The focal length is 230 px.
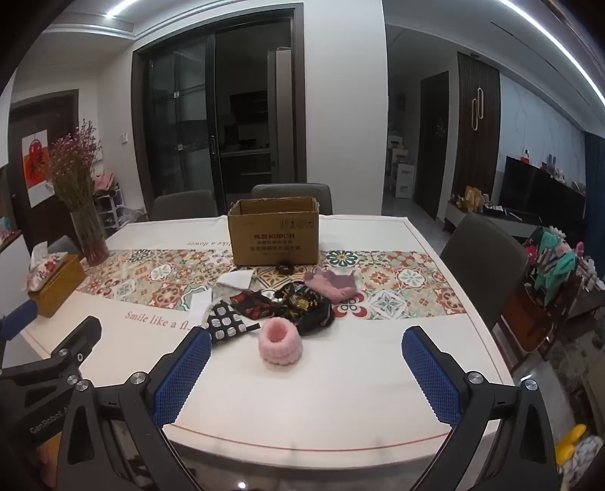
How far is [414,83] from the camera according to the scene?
9.050ft

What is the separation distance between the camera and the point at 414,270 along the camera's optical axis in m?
0.61

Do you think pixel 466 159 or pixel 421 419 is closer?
pixel 421 419

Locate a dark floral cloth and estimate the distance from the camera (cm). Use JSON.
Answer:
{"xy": [299, 305], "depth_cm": 46.7}

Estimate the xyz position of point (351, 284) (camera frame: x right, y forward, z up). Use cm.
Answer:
(10.8, 55.0, -5.7)

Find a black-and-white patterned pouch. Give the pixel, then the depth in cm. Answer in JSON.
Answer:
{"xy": [226, 322], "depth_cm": 42.4}

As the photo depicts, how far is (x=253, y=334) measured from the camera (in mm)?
434

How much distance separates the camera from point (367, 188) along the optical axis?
1696 mm

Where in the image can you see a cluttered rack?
(556, 264)

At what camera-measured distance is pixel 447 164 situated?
2371 mm

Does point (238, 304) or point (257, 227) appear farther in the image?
point (257, 227)

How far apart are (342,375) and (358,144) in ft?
5.22

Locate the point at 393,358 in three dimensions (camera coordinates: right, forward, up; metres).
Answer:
(0.159, 0.376, -0.178)

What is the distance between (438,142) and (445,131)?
0.797 feet

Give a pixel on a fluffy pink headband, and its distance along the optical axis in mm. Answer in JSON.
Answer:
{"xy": [281, 346], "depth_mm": 355}

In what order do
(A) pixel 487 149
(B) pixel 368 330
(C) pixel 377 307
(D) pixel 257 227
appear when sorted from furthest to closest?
(A) pixel 487 149 → (D) pixel 257 227 → (C) pixel 377 307 → (B) pixel 368 330

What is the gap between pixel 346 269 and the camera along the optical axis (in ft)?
2.05

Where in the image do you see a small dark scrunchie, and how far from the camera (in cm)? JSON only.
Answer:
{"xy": [286, 267], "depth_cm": 62.9}

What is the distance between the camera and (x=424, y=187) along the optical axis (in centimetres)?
316.1

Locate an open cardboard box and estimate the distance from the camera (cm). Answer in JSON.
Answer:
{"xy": [273, 233], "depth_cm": 58.2}

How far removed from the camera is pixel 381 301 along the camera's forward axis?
20.05 inches

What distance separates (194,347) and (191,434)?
30.6 centimetres

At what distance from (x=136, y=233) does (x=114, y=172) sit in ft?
5.08
